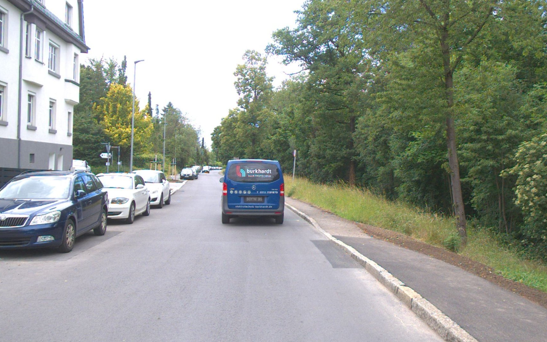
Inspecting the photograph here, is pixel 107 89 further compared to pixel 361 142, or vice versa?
pixel 107 89

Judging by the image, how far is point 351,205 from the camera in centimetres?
2028

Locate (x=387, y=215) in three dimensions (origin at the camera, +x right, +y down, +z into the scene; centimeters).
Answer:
(403, 152, 1806)

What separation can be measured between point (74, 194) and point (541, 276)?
8756 millimetres

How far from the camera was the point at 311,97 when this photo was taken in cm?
4465

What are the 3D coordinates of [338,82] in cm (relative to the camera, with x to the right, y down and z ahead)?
(617, -798, 4854)

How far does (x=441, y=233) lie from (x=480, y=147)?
250 inches

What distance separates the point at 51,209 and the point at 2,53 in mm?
18720

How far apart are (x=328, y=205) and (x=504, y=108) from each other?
8718mm

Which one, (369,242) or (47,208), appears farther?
(369,242)

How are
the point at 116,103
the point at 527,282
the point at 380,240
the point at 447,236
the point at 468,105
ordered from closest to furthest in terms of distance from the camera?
the point at 527,282
the point at 380,240
the point at 447,236
the point at 468,105
the point at 116,103

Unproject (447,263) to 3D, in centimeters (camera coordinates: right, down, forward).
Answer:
(296, 150, 863)

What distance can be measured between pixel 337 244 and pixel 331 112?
1556 inches

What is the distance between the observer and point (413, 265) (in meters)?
8.06

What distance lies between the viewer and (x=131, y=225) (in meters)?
14.4

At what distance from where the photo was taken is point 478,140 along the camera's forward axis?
2197 centimetres

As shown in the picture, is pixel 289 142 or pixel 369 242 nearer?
pixel 369 242

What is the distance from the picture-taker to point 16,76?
26.3 meters

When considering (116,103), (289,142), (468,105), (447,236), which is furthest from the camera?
(289,142)

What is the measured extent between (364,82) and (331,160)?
10.3 m

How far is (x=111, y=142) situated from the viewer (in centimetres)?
5087

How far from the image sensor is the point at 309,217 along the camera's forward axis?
53.7 feet

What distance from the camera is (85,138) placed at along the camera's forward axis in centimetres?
4991
